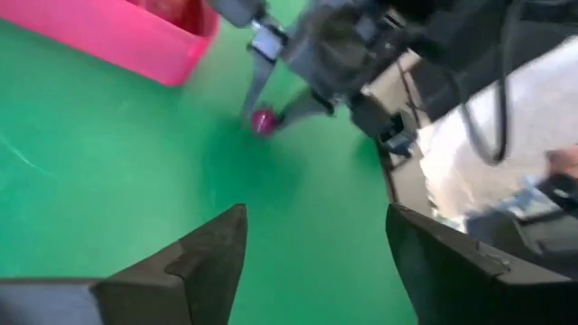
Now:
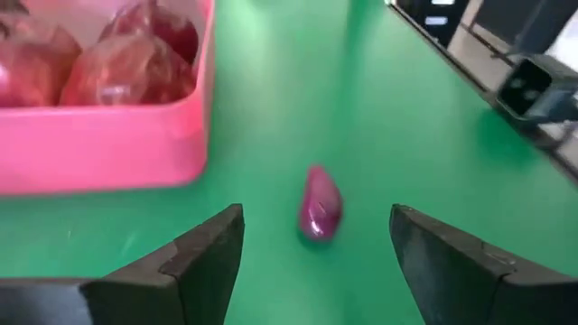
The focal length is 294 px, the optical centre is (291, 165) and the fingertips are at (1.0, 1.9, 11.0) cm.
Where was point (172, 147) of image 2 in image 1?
[180, 60]
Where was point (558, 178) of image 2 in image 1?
[383, 190]
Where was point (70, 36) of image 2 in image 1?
out of view
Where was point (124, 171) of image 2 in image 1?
[135, 59]
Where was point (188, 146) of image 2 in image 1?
[187, 64]
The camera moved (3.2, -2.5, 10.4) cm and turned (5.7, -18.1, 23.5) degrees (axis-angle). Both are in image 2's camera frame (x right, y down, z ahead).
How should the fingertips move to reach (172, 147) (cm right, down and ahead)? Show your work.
In image 1: (180, 60)
Lens distortion: small
With the camera's turn undone = (180, 60) rotated by (-5.7, 18.1, -23.5) degrees = (254, 128)
Disparity in x = 254 - 172 = 82 px
Pixels from centre = 254 - 291 = -37 px
Depth = (focal length · move right - pixels from centre · move ahead) / disparity = (294 · 3.2 - (-37) · 10.4) / 82 = (940.8 - (-384.8)) / 82 = 1325.6 / 82 = 16.2 cm
Right of the camera = (x - centre x) · depth / focal length = (172 - 291) · 16.2 / 294 = -6.6 cm
Down from the camera = (y - centre y) · depth / focal length = (147 - 165) · 16.2 / 294 = -1.0 cm
From the fingertips = (right, down, depth) - fingertips = (-6.6, -1.0, 16.2) - (1.0, 1.9, 11.0) = (-7.6, -2.9, 5.2) cm
Would closing now pinch that exact spot? no
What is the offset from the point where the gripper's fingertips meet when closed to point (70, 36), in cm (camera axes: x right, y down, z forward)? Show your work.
In image 1: out of view, so can't triangulate
Depth ≈ 20.3 cm
Right of the camera ≈ -15.5 cm
Down from the camera ≈ -9.1 cm
From the fingertips = (right, down, depth) - fingertips = (-15.5, -9.1, 20.3) - (1.0, 1.9, 11.0) = (-16.5, -11.0, 9.3) cm
Would closing now pinch that exact spot? no
